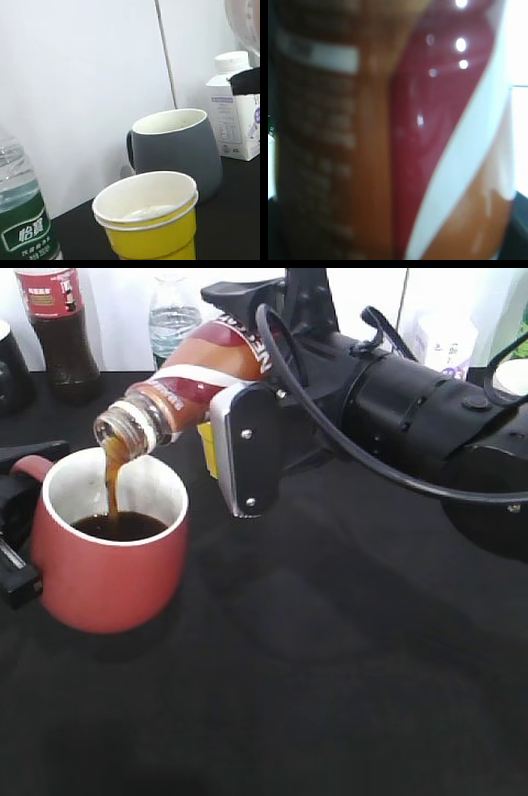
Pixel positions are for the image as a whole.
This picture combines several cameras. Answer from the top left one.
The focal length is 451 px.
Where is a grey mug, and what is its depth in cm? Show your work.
Pixel: (174, 146)
Endpoints: (133, 170), (217, 147)
Size in the image = sqrt((217 - 133)^2 + (170 - 147)^2) = 87 px
Physical size: about 9.2 cm
Distance = focal length * physical size / size in the image = 451 * 9.2 / 87 = 47.7 cm
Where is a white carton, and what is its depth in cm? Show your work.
Pixel: (238, 106)
Endpoints: (231, 51), (248, 160)
Size in the image = sqrt((248 - 231)^2 + (160 - 51)^2) = 110 px
Physical size: about 13.2 cm
Distance = focal length * physical size / size in the image = 451 * 13.2 / 110 = 54.1 cm
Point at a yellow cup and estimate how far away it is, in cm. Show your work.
Pixel: (151, 239)
Endpoints: (109, 242), (194, 243)
Size in the image = sqrt((194 - 109)^2 + (243 - 242)^2) = 85 px
Physical size: about 5.8 cm
Distance = focal length * physical size / size in the image = 451 * 5.8 / 85 = 30.8 cm
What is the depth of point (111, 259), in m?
0.40
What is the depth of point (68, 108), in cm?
48.9
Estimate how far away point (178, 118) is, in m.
0.49
